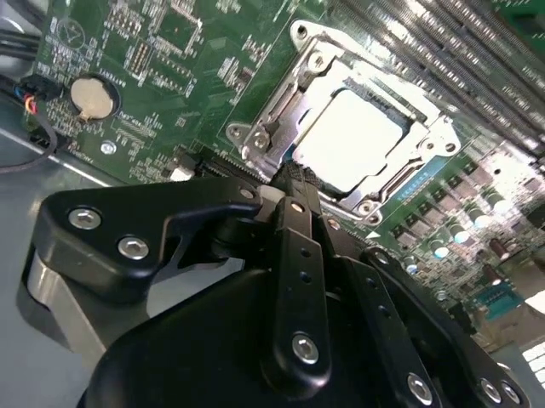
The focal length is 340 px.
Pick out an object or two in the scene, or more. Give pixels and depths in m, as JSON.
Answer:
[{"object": "coin battery", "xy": [92, 98], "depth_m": 0.159}, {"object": "silver cpu cover", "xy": [285, 93], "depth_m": 0.153}]

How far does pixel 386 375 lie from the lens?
0.214 ft

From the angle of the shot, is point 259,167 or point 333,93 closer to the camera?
point 333,93

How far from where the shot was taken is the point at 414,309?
0.327 ft

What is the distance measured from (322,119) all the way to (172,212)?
97 mm

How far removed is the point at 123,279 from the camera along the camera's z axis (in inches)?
2.57

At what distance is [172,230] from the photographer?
0.086 m

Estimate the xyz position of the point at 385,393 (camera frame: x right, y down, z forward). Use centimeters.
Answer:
(2.2, 3.6, 6.4)

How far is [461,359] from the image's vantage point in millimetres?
84

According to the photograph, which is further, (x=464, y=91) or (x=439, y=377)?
(x=464, y=91)

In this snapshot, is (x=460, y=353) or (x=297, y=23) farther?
(x=297, y=23)

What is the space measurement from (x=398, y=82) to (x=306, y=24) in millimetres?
49

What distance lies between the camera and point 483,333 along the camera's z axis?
21.6 cm

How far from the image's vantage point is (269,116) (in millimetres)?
161

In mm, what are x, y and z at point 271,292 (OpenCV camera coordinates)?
(0, 21, 77)

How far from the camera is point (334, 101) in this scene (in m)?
0.153

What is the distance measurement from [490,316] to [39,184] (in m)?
0.279

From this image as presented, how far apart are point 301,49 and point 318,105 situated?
0.083 ft
